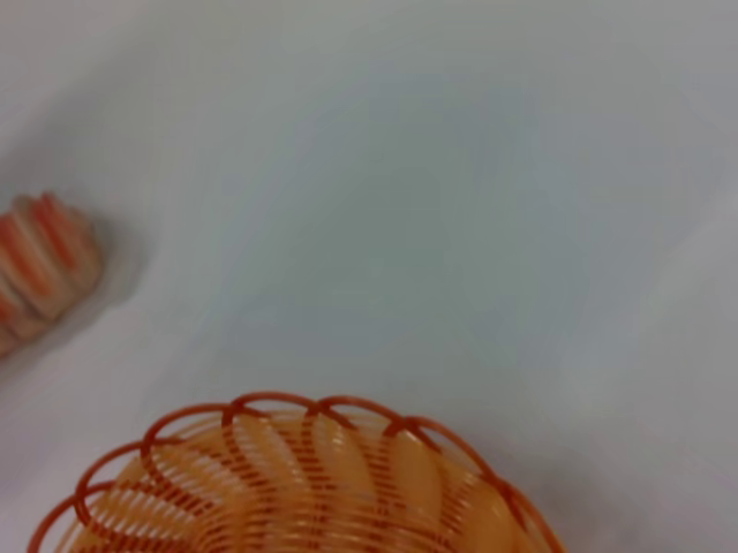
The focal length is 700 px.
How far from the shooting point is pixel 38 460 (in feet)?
1.092

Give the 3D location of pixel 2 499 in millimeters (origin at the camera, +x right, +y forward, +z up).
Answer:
(-174, 328, -103)

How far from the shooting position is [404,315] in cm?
31.6

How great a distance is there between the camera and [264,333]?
0.332 metres

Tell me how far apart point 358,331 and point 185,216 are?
12.7 centimetres

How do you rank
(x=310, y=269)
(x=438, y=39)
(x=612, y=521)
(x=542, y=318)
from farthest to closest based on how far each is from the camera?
(x=438, y=39) > (x=310, y=269) > (x=542, y=318) > (x=612, y=521)

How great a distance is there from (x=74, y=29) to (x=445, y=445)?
390 mm

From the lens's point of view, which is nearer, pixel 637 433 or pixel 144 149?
pixel 637 433

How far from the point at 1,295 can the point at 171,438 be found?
13.5 cm

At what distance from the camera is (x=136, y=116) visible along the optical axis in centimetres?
42.6

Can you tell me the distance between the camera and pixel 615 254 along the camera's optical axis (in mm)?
302

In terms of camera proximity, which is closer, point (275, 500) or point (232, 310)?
point (275, 500)

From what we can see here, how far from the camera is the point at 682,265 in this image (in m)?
0.292

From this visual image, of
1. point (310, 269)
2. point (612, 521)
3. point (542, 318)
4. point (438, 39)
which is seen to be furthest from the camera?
point (438, 39)

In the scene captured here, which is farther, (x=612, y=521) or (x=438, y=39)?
(x=438, y=39)

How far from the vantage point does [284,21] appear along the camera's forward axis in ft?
1.410

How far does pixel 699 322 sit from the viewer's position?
280 mm

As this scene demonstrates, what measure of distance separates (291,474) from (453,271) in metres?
0.115

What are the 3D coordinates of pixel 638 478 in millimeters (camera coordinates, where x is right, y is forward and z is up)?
(96, 260, -74)

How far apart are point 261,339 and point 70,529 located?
111 millimetres

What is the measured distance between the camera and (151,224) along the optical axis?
0.383 meters

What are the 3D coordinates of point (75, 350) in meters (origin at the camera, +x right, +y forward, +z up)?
(-0.152, 0.357, -0.037)

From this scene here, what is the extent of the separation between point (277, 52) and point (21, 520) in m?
0.284
